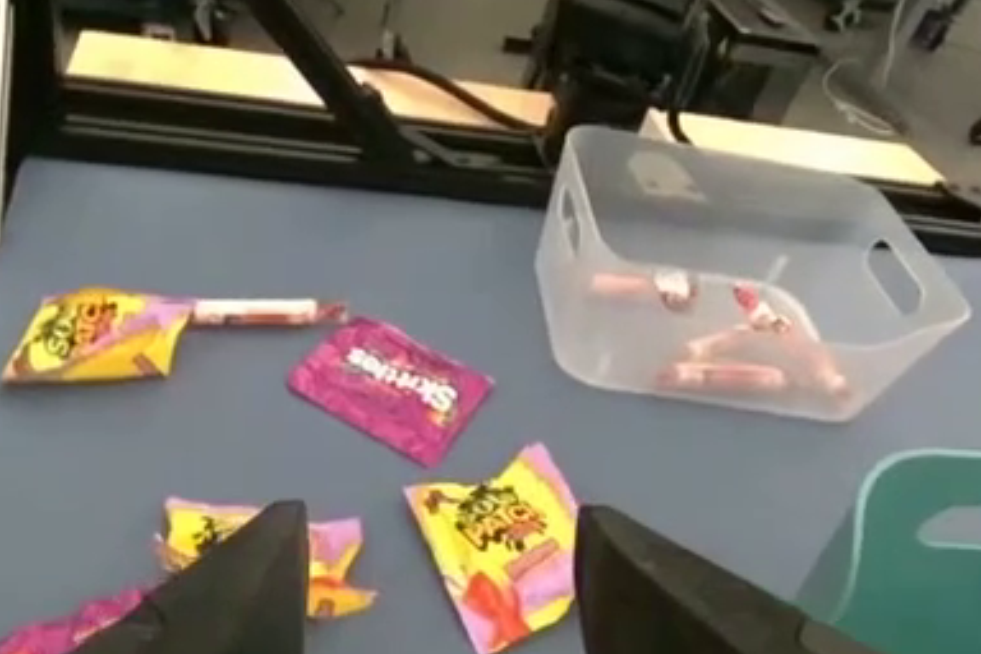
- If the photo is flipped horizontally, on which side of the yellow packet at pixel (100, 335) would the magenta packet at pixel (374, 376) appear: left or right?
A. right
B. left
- B
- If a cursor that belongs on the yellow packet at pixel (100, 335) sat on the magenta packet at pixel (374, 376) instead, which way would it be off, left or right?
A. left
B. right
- B
